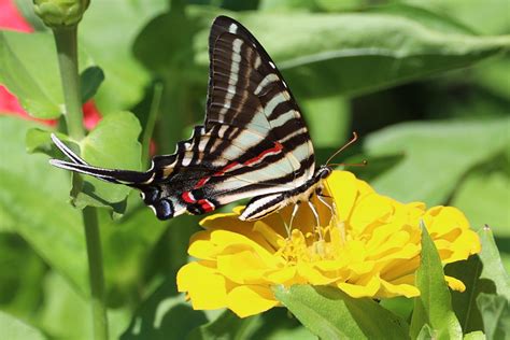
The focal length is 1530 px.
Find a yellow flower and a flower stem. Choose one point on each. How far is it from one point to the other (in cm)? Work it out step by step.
Yellow flower: pixel (322, 251), depth ~ 32.7 cm
Flower stem: pixel (70, 79), depth ~ 31.9 cm
Difference in the image plane ~ 6.4 cm
Depth difference = 32.7 - 31.9 = 0.8 cm
Total distance = sqrt(difference in the image plane**2 + depth difference**2) = sqrt(6.4**2 + 0.8**2) = 6.4 cm
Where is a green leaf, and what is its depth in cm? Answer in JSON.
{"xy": [110, 155], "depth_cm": 32.1}
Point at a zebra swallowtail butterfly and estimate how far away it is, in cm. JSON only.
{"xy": [229, 141], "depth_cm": 33.2}
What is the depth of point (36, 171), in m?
0.404
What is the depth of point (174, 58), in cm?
39.7
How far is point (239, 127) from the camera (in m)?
0.330
